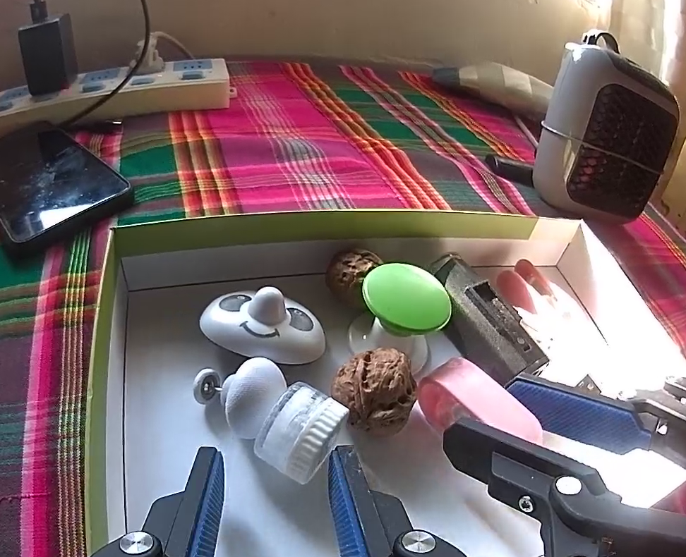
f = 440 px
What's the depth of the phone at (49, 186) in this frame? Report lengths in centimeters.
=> That's 20.8 centimeters.
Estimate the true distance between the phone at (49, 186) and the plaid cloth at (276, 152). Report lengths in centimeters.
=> approx 14.3 centimeters
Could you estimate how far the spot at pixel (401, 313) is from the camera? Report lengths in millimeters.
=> 150 millimeters, roughly.
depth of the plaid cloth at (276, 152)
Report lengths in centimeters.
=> It's about 27.5 centimeters away.
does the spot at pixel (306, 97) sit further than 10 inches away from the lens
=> Yes
